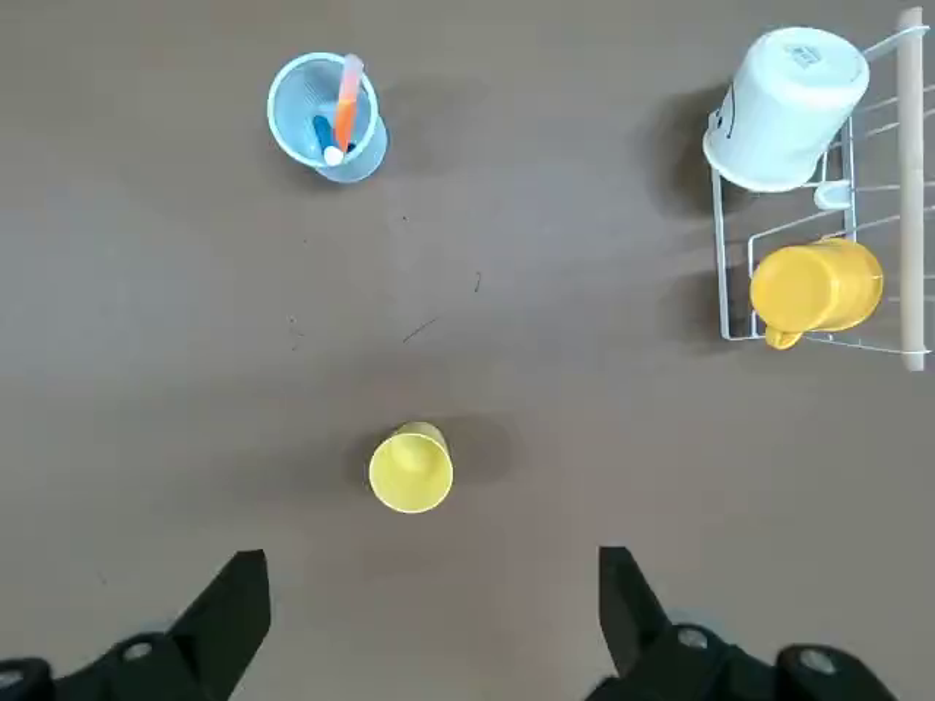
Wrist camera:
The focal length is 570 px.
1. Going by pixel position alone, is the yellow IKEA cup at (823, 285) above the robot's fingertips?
Yes.
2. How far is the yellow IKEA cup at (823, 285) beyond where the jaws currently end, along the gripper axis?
The forward distance from the fingertips along the gripper's pointing direction to the yellow IKEA cup at (823, 285) is 26.6 centimeters.
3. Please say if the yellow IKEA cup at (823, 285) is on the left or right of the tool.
With the gripper as reference, the yellow IKEA cup at (823, 285) sits to the right.
